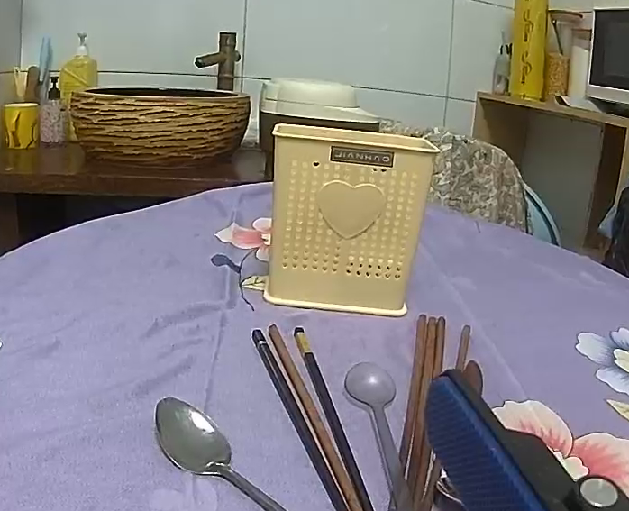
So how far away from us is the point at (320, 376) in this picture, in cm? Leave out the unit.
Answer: 38.7
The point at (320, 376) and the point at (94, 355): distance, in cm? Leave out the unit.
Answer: 16.3
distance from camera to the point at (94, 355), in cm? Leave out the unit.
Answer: 37.1
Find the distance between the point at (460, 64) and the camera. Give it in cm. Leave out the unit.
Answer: 150.1
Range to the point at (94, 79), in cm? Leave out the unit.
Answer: 125.8
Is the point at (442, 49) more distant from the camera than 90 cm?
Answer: Yes.
